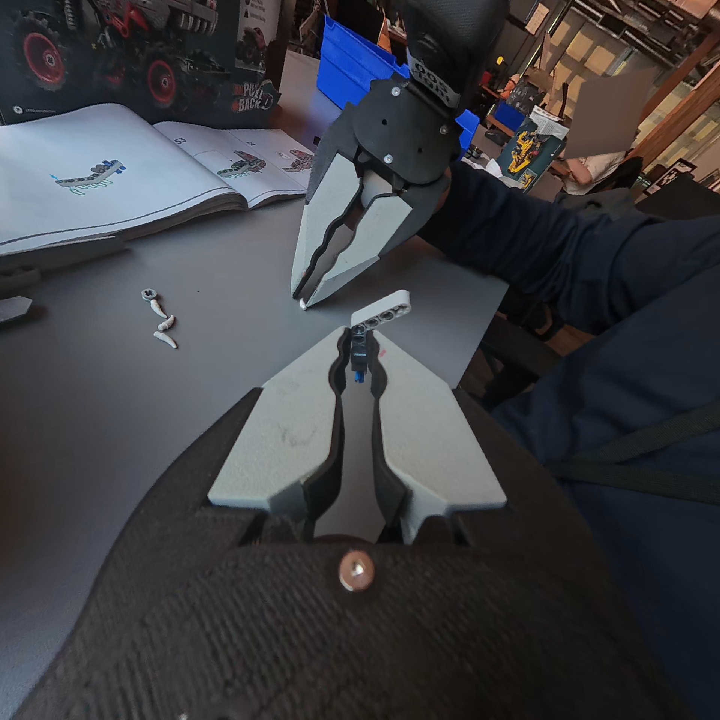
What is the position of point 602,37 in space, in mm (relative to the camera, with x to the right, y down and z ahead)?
(3730, -4967, 4655)

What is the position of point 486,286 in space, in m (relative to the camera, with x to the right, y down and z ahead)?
(0.162, -0.095, 0.388)

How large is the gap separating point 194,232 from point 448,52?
19.5cm

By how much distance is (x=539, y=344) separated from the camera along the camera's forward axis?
19.97 inches

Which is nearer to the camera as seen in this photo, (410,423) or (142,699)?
(142,699)

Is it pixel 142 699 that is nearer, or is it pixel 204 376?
pixel 142 699

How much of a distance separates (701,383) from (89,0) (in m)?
0.488

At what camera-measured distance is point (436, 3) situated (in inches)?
4.92

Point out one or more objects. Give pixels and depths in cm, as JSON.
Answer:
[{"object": "grey holed beam", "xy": [381, 311], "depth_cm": 13.2}, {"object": "blue bin", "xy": [350, 66], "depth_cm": 55.7}]

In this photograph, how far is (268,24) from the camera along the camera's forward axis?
12.28 inches

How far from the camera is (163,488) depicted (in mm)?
66

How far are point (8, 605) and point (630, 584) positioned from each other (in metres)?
0.271

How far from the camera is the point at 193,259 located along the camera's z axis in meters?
0.213

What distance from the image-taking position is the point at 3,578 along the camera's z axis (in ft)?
0.323

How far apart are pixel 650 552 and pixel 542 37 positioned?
7112 mm

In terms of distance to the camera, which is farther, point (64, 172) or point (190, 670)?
point (64, 172)

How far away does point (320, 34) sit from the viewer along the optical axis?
108.55 inches

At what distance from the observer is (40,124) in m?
0.218
